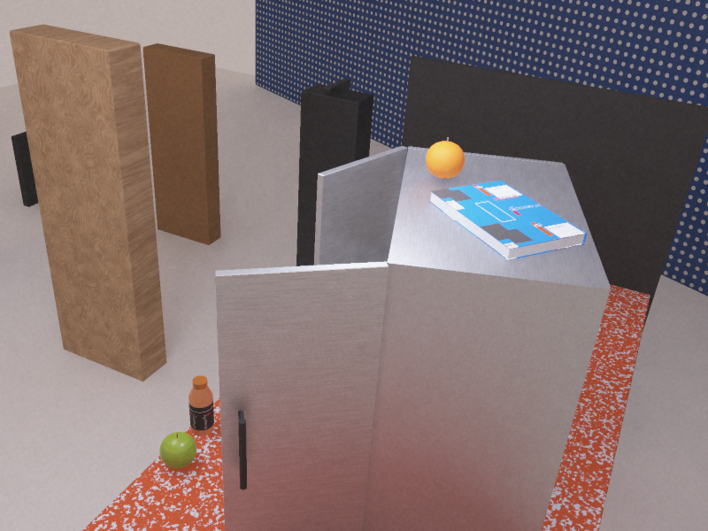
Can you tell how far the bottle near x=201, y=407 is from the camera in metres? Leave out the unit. 1.43
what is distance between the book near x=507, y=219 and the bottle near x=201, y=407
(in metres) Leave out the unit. 0.74
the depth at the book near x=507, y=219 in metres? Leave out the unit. 1.07
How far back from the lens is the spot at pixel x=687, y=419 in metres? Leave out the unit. 2.62
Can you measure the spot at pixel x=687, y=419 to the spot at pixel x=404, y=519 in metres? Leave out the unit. 1.83
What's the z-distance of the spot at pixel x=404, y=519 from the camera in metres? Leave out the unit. 1.21
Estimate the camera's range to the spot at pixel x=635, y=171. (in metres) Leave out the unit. 1.97
